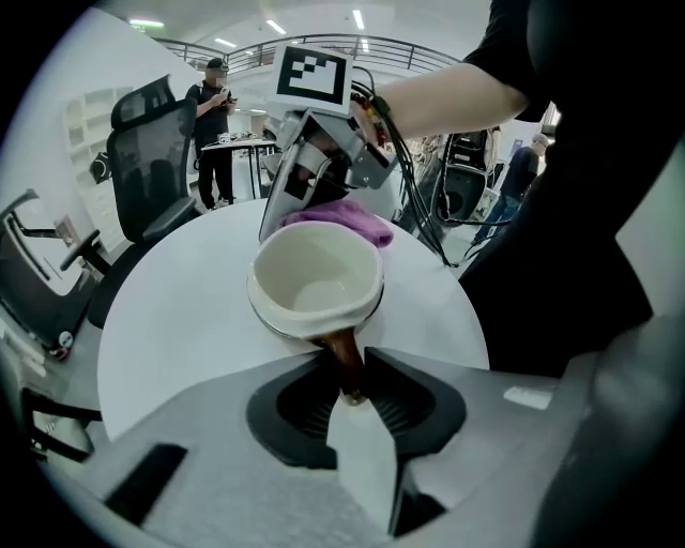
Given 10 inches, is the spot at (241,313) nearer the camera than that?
Yes.

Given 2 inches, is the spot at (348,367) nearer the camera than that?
No.

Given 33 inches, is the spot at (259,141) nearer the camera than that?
No.

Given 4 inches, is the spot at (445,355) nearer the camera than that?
No.

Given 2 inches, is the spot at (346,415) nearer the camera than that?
No.

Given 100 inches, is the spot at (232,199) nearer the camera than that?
Yes.

